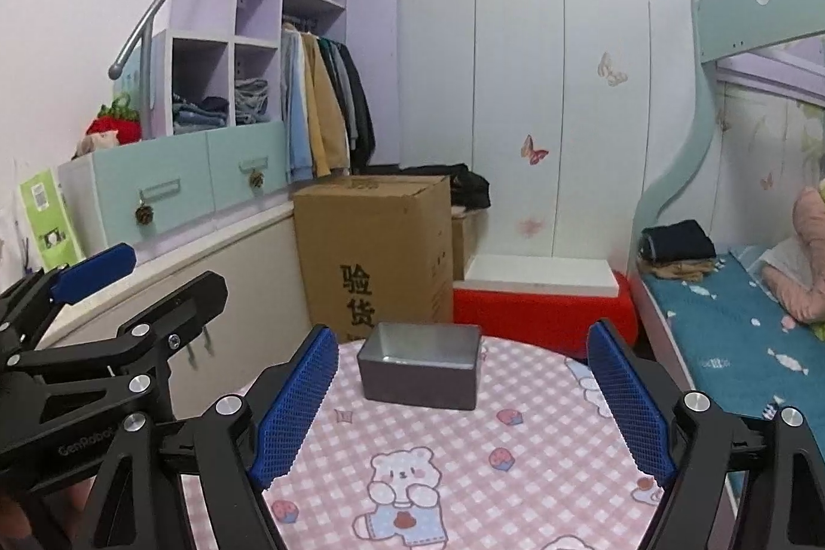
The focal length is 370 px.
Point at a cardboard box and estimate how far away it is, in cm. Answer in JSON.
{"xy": [466, 223], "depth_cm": 155.5}
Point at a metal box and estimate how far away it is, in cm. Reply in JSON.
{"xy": [416, 374], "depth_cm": 41.2}
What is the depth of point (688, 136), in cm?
142.9
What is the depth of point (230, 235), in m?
0.889
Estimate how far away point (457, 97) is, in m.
1.628
